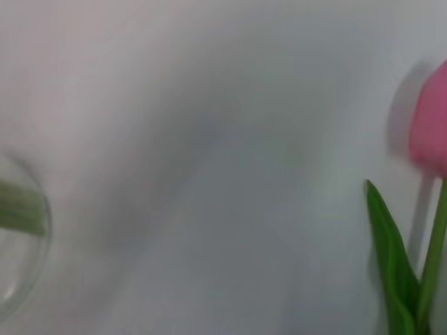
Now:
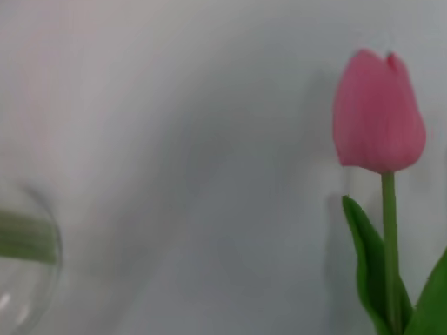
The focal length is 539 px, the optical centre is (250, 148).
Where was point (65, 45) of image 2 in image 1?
[52, 5]
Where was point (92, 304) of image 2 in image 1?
[84, 278]
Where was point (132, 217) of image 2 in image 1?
[126, 187]
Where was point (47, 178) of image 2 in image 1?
[34, 146]
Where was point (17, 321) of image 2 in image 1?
[4, 297]
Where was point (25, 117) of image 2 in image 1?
[10, 82]
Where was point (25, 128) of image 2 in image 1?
[10, 93]
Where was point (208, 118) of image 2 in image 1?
[205, 82]
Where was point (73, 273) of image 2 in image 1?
[63, 246]
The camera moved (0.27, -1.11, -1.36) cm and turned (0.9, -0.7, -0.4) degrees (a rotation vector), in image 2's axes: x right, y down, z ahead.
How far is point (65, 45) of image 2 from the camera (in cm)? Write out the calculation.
In image 1: (52, 5)
Lens distortion: small
Without the rotation = (52, 5) rotated by (-0.9, 0.7, 0.4) degrees = (61, 13)
Shift in y = 13 − 45 = -32 px
Pixels from centre = 13 − 148 = -135 px
Depth = (focal length × move down − pixels from centre × move ahead) / shift = (539 × (-1.11) − (-135) × (-1.36)) / (-32) = (-598.29 − 183.6) / (-32) = -781.89 / (-32) = 24.4 cm
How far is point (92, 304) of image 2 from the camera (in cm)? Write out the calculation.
In image 1: (84, 278)
Lens distortion: small
Without the rotation = (84, 278) rotated by (-0.9, 0.7, 0.4) degrees = (90, 285)
Shift in y = 285 − 304 = -19 px
Pixels from centre = 285 − 148 = 137 px
Depth = (focal length × move down − pixels from centre × move ahead) / shift = (539 × (-1.11) − 137 × (-1.36)) / (-19) = (-598.29 − (-186.32)) / (-19) = -411.97 / (-19) = 21.7 cm
